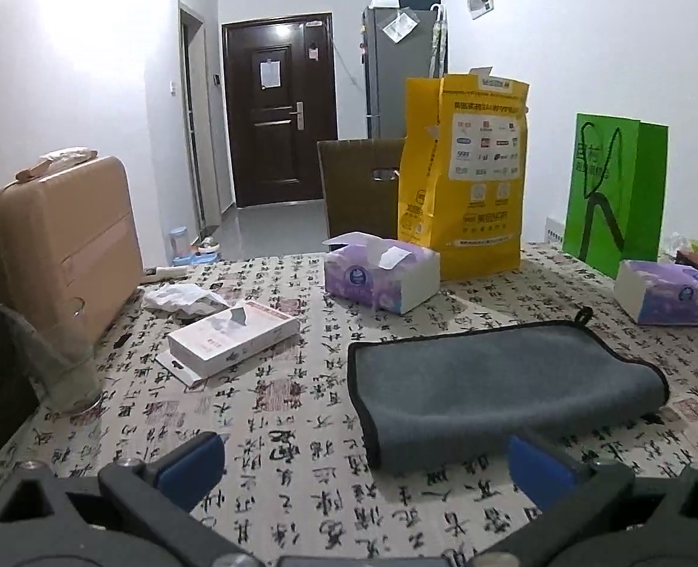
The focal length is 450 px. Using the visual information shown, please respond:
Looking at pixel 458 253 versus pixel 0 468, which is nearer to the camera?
pixel 0 468

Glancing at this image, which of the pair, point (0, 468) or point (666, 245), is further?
point (666, 245)

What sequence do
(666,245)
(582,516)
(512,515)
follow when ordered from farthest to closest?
(666,245) → (512,515) → (582,516)

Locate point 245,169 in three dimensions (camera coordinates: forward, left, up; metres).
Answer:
(4.589, 1.100, 1.223)

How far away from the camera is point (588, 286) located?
2.016 ft

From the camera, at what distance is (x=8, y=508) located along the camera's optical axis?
0.062 m

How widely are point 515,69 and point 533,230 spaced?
0.768 meters

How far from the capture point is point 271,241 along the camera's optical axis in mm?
3481

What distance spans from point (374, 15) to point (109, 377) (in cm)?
306.0

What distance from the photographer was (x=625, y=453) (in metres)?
0.297

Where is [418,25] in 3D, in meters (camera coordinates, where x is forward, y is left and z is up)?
(2.747, -0.460, 1.828)

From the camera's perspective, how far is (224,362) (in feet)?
1.502

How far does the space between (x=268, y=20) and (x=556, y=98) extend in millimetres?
3691

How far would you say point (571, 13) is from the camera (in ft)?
4.027

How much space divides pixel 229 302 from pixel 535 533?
1.984ft

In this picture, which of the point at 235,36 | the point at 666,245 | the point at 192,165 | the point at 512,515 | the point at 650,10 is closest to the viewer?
the point at 512,515

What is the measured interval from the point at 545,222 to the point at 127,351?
1.662m

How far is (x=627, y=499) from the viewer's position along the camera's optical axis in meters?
0.072

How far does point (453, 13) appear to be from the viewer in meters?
2.534

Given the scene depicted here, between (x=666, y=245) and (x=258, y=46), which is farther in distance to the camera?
(x=258, y=46)

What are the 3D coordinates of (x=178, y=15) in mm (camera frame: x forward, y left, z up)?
(2875, 1347, 2135)

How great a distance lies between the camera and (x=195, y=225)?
11.464 ft

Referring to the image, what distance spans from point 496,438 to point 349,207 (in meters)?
1.068
